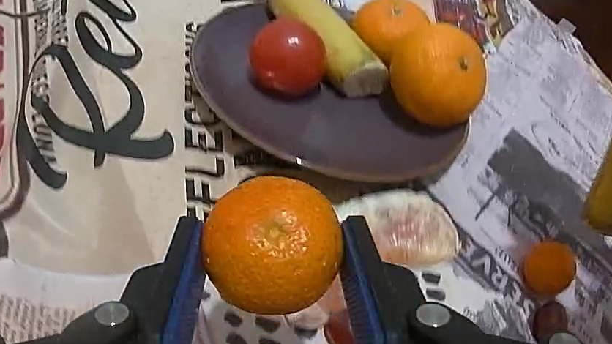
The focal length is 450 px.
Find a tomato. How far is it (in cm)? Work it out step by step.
Position in the image: (288, 53)
Endpoints: (250, 46), (324, 68)
Apparent span = sqrt((324 - 250)^2 + (68 - 46)^2) = 77 px
Real span: about 4.8 cm
Distance = focal length * real span / apparent span = 450 * 4.8 / 77 = 28.1 cm
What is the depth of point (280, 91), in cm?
28.3
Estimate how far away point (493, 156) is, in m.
0.295
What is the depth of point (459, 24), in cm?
39.9
